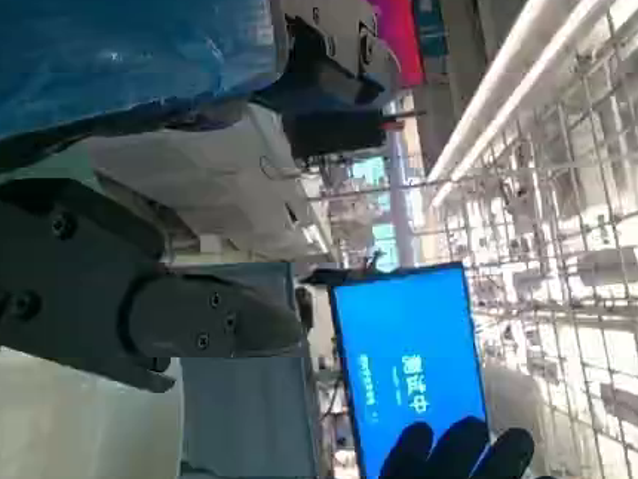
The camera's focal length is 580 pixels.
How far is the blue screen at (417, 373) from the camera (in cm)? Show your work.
Physical size ≈ 33.7 cm
Edges: (345, 385), (480, 363)
Size in the image = √((480 − 345)² + (385 − 363)²) = 137 px
Distance from the camera = focal length × physical size ÷ size in the image = 580 × 33.7 ÷ 137 = 142.7 cm
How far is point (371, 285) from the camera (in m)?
1.493
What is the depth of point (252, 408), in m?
1.170
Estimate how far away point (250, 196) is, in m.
2.865
